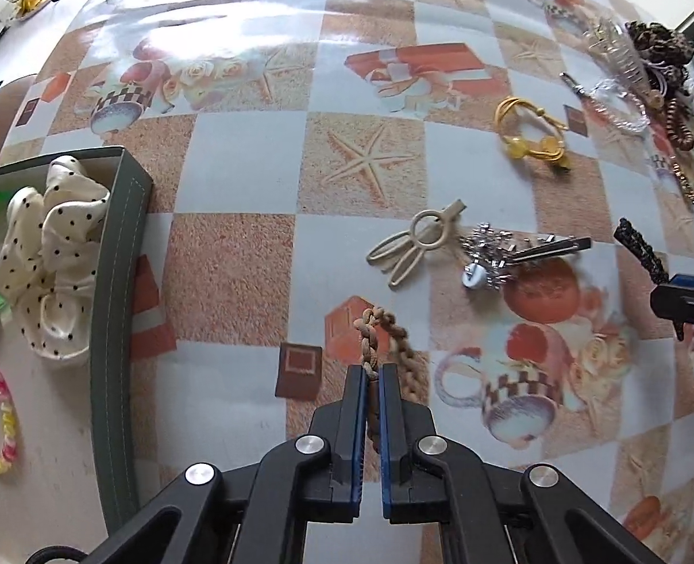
**Question:** What depth does the camera see the spot at pixel <357, 421> at? Tell me briefly.
**Answer:** Close to 8.6 centimetres.

**Question:** Judging from the image, how far is the spot at pixel <241, 31> from the spot at pixel <124, 346>? Answer in a sentence.
**Answer:** That's roughly 21.1 centimetres.

**Question:** In terms of distance to the camera, which is greater: the spot at pixel <124, 346> or the spot at pixel <597, 60>? Tell me briefly.
**Answer:** Looks like the spot at pixel <597, 60>.

**Question:** Give me the depth of the spot at pixel <241, 31>. Tell me briefly.
**Answer:** Looks like 19.3 centimetres.

